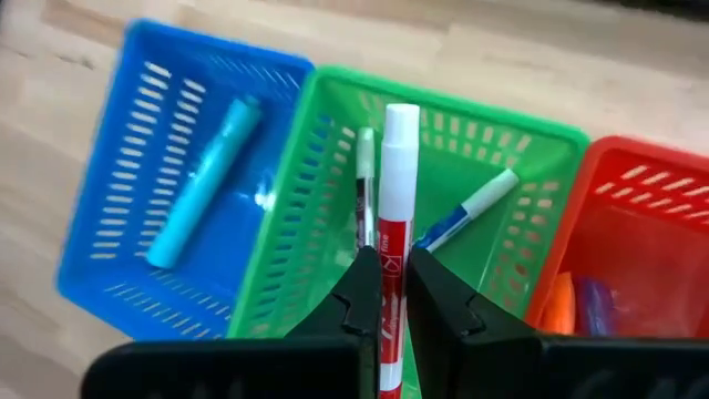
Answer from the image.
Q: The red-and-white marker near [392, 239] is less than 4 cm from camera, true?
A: No.
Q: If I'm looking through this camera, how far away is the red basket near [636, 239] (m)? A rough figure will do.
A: 0.16
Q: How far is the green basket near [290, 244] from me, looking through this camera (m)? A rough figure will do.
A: 0.18
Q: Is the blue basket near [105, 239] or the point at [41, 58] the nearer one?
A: blue basket near [105, 239]
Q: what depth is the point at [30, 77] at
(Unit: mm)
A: 291
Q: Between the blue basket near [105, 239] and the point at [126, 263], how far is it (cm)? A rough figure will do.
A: 2
